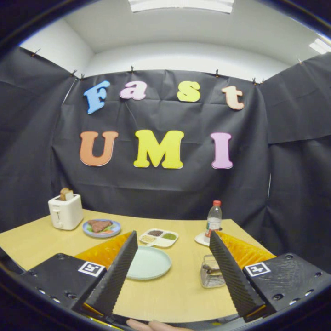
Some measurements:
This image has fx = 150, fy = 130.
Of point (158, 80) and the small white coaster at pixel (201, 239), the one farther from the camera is point (158, 80).
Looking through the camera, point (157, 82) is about 1.065 metres away.
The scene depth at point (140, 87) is 1.064 metres.
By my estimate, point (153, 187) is 1.054 metres from the camera.
